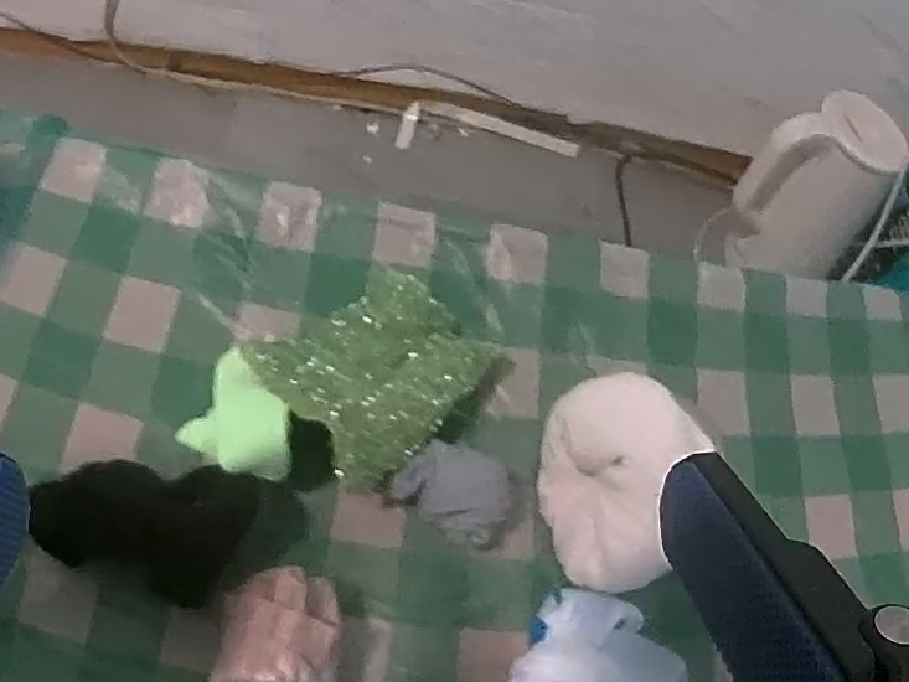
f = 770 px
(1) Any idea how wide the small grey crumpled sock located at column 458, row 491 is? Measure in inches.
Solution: Somewhere near 1.4 inches.
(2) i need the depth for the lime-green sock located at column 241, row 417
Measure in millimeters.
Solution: 290 millimeters from the camera.
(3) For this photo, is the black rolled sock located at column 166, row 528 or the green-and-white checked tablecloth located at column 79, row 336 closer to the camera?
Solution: The black rolled sock is nearer.
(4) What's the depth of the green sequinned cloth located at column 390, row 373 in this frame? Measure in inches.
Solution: Roughly 12.8 inches.
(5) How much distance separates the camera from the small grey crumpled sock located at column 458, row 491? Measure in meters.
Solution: 0.293 meters or so.
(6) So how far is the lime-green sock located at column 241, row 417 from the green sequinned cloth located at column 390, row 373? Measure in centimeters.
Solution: About 7.0 centimeters apart.
